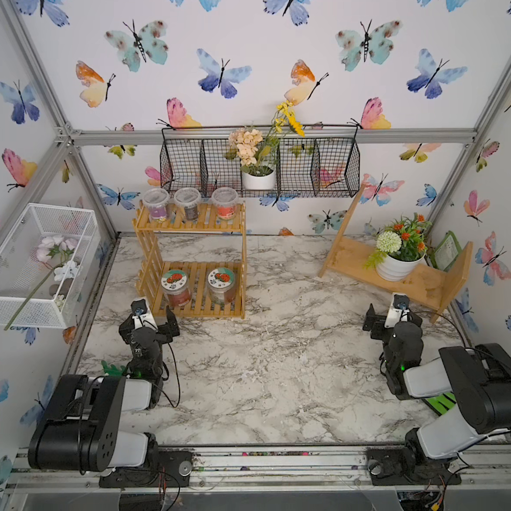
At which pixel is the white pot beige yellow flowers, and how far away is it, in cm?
(255, 148), 83.7 cm
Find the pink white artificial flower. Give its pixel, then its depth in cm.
(52, 250), 75.5 cm
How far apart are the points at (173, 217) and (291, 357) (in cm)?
50.9
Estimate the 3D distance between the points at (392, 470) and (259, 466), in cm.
30.1
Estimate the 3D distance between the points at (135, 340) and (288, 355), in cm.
43.7
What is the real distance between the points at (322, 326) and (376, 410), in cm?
26.1
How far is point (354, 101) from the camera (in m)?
0.91
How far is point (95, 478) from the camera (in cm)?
74.3
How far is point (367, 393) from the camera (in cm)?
86.7
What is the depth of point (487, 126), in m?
0.92
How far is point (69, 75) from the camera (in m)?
0.85
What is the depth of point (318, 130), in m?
0.96
